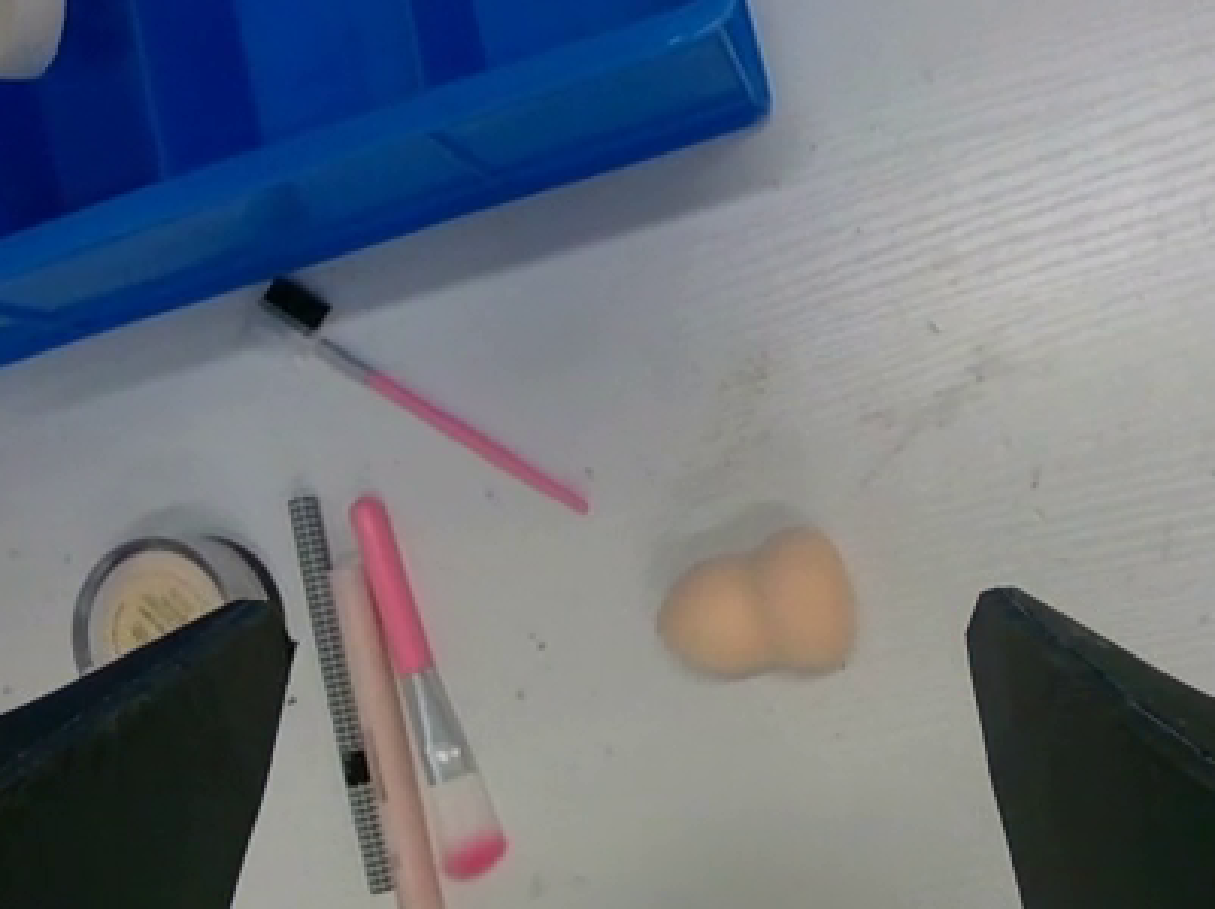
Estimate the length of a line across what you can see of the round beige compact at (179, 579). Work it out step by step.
Physical size: about 6.0 cm
Edges: (73, 620), (248, 553)
Apparent size = sqrt((248 - 73)^2 + (620 - 553)^2) = 187 px
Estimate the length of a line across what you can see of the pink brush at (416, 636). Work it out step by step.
Physical size: about 12.2 cm
Edges: (381, 500), (479, 875)
Apparent size = sqrt((479 - 381)^2 + (875 - 500)^2) = 388 px
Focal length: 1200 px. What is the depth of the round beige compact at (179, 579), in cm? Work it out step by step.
Distance = focal length * physical size / apparent size = 1200 * 6.0 / 187 = 38.5 cm
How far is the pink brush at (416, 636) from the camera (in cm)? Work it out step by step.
Distance = focal length * physical size / apparent size = 1200 * 12.2 / 388 = 37.7 cm
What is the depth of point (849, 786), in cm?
35.1
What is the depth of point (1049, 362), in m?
0.342
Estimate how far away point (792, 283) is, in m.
0.360
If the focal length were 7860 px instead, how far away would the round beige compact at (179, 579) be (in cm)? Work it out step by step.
Distance = focal length * physical size / apparent size = 7860 * 6.0 / 187 = 252.2 cm
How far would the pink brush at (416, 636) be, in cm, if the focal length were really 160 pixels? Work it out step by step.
Distance = focal length * physical size / apparent size = 160 * 12.2 / 388 = 5.0 cm
